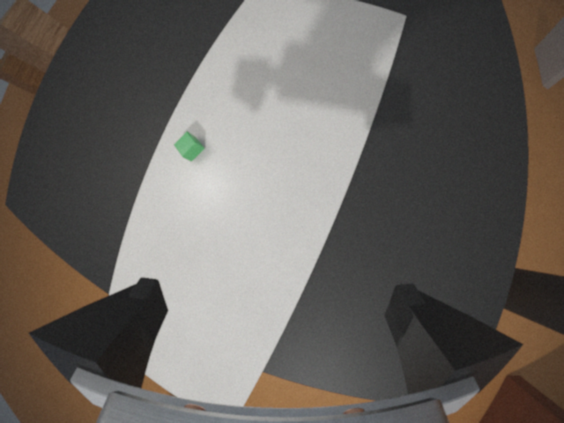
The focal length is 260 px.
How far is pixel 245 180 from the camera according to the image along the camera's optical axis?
0.792ft

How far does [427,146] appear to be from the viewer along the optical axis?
21.4 centimetres

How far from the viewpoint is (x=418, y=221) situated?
0.691 feet

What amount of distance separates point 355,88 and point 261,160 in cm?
12.1

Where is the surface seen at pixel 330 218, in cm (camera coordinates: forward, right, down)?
(22.4, 4.3, 0.6)

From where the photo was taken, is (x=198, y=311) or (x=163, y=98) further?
(x=163, y=98)

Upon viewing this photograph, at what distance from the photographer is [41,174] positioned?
321 mm

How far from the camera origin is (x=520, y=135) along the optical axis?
0.629ft

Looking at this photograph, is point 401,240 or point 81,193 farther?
point 81,193

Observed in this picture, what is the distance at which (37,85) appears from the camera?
51.85 inches

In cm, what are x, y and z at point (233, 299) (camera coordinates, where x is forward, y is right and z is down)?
(23.4, -4.7, 8.5)

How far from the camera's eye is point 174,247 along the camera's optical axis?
25.0 cm

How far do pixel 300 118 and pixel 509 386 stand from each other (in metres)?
1.396

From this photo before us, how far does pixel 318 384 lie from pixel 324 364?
0.085 ft

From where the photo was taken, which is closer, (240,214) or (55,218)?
(240,214)

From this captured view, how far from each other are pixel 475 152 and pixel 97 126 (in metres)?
0.483

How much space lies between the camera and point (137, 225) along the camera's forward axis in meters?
0.262
